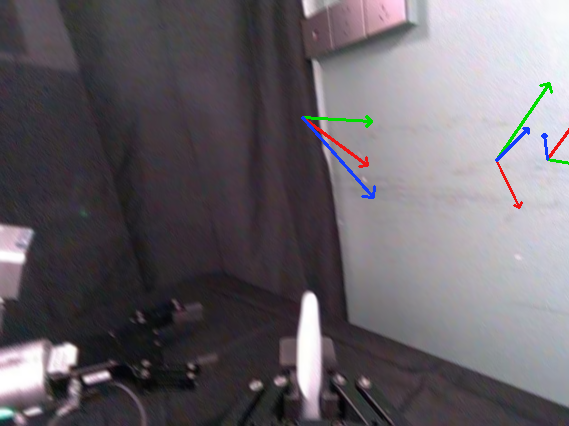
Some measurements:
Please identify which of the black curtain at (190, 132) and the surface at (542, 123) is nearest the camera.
the surface at (542, 123)
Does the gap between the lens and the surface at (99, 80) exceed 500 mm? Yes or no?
yes
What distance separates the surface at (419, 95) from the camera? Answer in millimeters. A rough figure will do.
710 mm
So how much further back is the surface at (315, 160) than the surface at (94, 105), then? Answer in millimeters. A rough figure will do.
179 mm
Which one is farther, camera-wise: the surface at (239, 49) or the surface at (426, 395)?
the surface at (239, 49)
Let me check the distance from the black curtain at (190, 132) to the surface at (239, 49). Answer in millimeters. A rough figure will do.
224 mm
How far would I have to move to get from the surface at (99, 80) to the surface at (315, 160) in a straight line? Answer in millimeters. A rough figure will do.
503 mm
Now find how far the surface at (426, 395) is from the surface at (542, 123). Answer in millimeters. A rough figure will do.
466 mm
